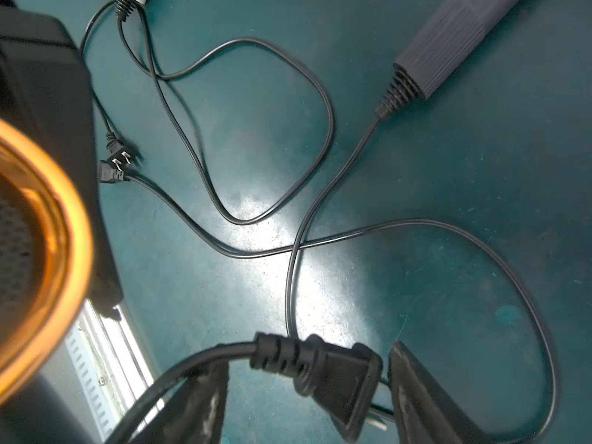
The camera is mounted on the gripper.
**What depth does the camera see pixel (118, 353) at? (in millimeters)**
334 mm

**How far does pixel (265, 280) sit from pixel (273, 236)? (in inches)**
1.6 in

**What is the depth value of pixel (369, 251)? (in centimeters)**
20.3 cm

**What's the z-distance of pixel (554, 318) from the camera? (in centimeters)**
15.6 cm

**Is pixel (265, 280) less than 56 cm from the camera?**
yep

